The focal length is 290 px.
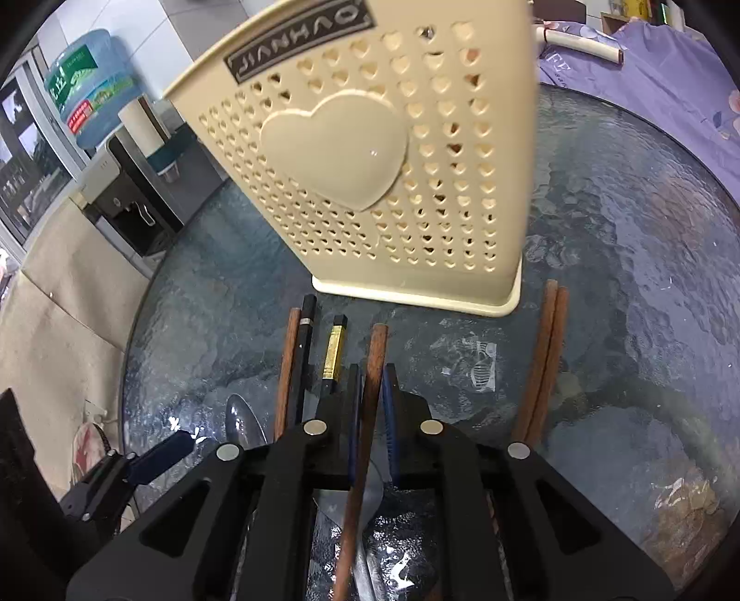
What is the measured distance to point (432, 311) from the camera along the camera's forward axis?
0.517ft

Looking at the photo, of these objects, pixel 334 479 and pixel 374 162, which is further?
pixel 374 162

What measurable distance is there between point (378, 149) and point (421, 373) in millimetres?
106

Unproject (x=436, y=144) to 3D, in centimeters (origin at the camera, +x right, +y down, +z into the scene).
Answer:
(2.0, -4.5, 7.3)

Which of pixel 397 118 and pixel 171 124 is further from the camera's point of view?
pixel 171 124

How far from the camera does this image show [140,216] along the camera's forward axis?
0.676 meters

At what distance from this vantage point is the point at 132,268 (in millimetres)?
776

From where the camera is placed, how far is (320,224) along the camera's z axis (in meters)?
0.132

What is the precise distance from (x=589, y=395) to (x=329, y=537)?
145mm

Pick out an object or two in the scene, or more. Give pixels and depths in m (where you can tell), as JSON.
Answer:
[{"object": "gold band", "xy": [334, 355]}, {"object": "round glass table", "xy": [625, 286]}, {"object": "single brown wooden chopstick", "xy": [375, 351]}, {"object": "cream utensil holder", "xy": [379, 152], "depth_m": 0.083}]

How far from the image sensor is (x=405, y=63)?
0.054 meters

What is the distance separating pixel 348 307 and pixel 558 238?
147mm

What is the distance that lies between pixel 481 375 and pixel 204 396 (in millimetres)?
185

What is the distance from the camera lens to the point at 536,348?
124 millimetres

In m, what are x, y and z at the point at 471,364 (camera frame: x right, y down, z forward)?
(0.051, 0.033, 0.133)

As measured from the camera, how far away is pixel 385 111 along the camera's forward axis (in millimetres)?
68

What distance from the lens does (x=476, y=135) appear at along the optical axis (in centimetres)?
6.6
